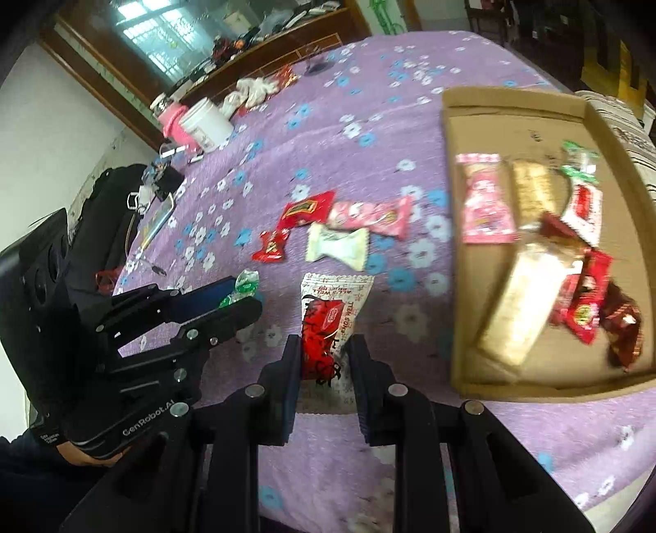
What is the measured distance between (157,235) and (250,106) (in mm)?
366

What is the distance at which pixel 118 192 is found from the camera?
1.026 metres

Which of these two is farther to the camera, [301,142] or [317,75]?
[317,75]

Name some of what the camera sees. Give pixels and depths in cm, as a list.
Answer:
- red-and-white packet [328,324]: 11.6 cm

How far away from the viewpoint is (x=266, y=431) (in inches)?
2.61

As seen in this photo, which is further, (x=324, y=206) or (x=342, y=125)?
(x=342, y=125)

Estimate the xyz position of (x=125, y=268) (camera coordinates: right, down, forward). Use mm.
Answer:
(-434, -16, 420)

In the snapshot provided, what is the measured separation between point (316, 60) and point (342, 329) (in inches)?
27.68

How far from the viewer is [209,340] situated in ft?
0.418

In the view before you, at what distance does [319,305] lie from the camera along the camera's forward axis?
0.123m

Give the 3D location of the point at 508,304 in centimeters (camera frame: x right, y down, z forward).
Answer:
(11.3, 1.8, 12.6)

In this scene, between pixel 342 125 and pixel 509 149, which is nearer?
pixel 509 149

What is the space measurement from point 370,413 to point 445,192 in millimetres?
200

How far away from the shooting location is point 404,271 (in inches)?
7.51

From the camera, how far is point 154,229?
415mm

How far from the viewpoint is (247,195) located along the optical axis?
0.322m

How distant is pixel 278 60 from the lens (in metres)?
0.851

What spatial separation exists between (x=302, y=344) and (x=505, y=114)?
0.329 metres
